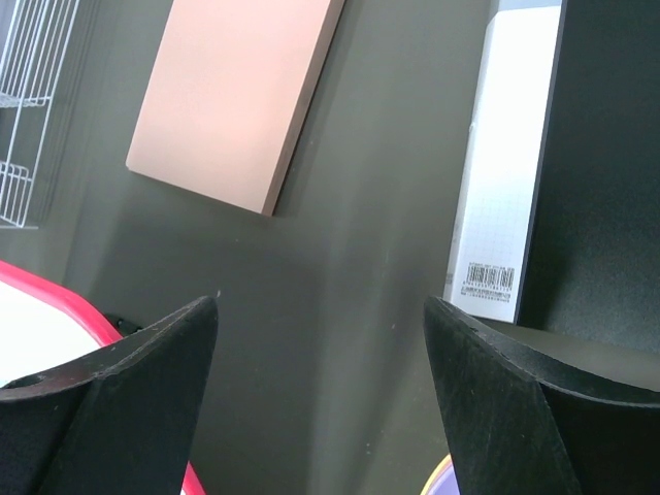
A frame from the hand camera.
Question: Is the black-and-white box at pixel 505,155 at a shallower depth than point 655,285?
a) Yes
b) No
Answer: b

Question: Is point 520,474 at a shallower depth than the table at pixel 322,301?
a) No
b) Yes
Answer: b

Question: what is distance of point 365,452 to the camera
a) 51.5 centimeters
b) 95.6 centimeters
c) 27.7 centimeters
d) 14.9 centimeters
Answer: c

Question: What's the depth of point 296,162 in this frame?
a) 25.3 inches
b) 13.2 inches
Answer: b

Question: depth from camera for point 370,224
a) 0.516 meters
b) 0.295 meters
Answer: b

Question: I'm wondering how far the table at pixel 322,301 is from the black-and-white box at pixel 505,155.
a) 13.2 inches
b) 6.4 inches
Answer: b

